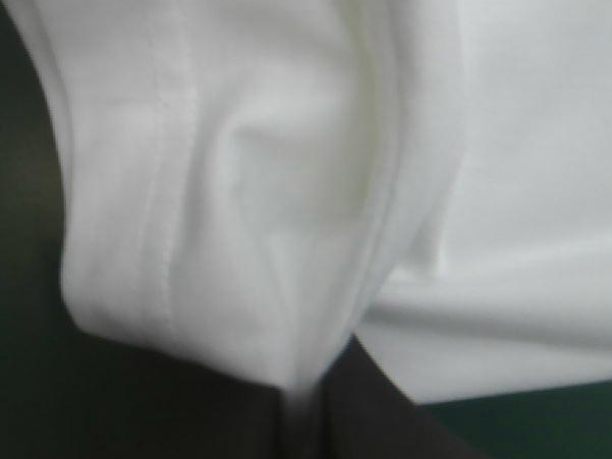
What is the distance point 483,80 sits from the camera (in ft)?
0.38

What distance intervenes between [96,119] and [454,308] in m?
0.10

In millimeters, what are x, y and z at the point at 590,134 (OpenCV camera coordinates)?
(67, -23, 121)

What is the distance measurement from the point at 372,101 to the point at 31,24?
76mm

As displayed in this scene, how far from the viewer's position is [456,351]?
5.24 inches

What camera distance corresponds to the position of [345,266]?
11.7cm

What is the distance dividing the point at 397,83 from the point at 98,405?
0.355 feet

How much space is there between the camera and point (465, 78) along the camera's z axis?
0.12m

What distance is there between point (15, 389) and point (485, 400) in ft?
0.39

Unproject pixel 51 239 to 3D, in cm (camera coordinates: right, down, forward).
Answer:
(-5.9, 0.2, 11.8)

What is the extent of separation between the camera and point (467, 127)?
0.12 meters

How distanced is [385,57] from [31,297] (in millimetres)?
99

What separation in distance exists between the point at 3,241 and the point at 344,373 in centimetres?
8.3

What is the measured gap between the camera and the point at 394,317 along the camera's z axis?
5.01 inches

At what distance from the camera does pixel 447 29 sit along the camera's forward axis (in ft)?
0.36

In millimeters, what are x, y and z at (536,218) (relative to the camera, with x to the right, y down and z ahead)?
(57, -3, 127)

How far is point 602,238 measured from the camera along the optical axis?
131mm

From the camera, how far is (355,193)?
11.9 cm
